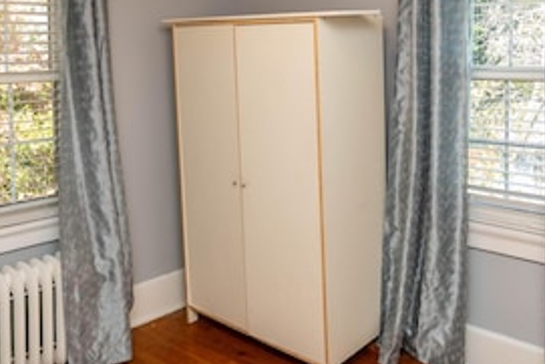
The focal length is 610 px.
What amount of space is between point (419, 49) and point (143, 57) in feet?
4.94

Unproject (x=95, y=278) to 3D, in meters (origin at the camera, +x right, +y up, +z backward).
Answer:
(-0.86, -0.47, -3.06)

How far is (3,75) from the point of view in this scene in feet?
9.32

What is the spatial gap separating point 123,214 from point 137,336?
29.0 inches

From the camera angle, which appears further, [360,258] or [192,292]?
[192,292]

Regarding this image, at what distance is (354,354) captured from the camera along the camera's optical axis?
10.1 feet

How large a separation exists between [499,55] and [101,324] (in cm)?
228

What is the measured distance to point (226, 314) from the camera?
3.33m

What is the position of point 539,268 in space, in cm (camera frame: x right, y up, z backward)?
(118, -38, -267)

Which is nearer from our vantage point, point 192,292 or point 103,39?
point 103,39

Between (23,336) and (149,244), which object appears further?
(149,244)

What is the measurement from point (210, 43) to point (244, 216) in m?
0.89

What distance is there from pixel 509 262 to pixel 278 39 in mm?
1458

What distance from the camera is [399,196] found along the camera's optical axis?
295 centimetres

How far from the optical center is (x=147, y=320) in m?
3.55

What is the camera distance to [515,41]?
2.64 metres

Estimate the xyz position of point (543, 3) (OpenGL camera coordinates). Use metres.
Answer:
(1.16, 0.77, -2.53)

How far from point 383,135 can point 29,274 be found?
180cm

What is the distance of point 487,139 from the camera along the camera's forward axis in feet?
9.11

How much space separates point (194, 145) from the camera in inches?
130

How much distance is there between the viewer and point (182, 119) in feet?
10.9
